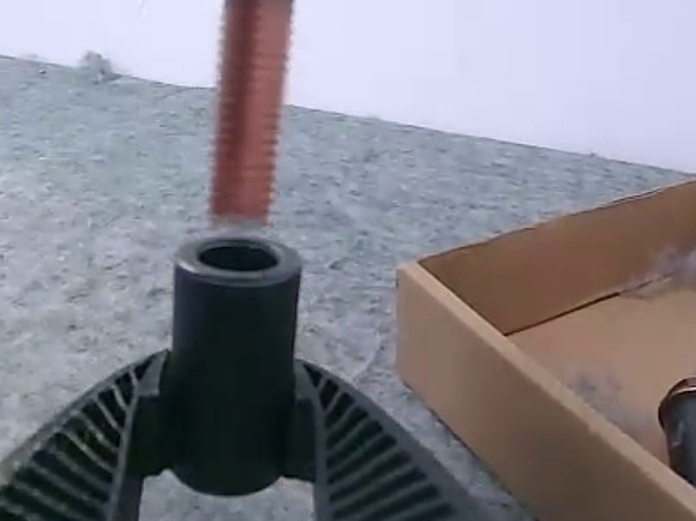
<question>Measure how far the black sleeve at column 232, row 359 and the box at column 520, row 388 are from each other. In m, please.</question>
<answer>~0.108 m</answer>
